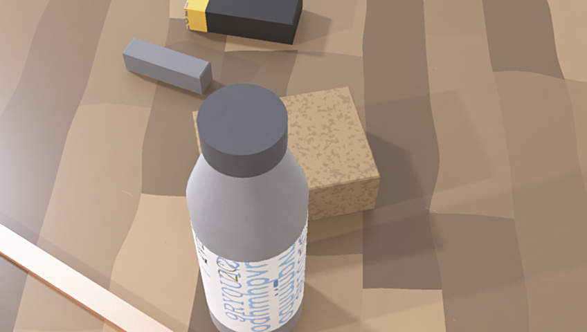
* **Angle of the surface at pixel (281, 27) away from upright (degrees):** 0 deg
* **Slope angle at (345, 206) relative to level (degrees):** 90 deg
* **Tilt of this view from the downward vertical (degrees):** 35 deg
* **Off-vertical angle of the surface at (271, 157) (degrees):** 0 deg
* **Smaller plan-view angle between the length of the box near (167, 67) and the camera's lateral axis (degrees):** 23 deg
